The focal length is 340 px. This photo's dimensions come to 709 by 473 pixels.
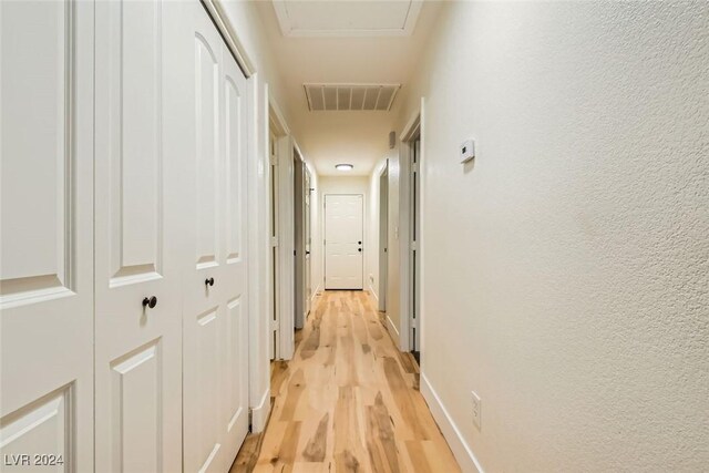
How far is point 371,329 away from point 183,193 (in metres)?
3.26

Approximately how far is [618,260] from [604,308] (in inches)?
4.4

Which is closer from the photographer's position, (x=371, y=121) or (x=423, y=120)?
(x=423, y=120)

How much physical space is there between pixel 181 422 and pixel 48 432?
53 cm

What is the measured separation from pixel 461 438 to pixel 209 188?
1540 mm

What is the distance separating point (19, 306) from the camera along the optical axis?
1.78ft

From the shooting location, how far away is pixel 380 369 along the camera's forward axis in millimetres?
2787

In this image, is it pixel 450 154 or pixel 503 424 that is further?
pixel 450 154

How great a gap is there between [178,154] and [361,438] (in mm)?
1620

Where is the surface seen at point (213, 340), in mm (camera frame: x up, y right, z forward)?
(-412, -559, 1360)

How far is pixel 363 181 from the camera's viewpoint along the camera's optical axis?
22.9ft

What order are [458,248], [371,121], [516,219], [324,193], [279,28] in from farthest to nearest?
1. [324,193]
2. [371,121]
3. [279,28]
4. [458,248]
5. [516,219]

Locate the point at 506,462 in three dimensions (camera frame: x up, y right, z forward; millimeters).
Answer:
(-755, 509, 1148)

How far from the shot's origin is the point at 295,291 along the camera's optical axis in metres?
3.80

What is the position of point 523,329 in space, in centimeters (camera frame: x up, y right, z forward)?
(-29, 52, 106)

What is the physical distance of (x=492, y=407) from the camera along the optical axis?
50.1 inches

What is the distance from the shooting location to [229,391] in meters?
1.54

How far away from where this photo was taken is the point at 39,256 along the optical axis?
0.59 m

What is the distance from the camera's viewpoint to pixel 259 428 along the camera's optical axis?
6.00 feet

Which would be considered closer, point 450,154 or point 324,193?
point 450,154

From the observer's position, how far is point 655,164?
61 cm

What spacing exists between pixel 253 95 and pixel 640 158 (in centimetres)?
168

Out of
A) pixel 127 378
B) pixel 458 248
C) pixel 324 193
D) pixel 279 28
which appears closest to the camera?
pixel 127 378
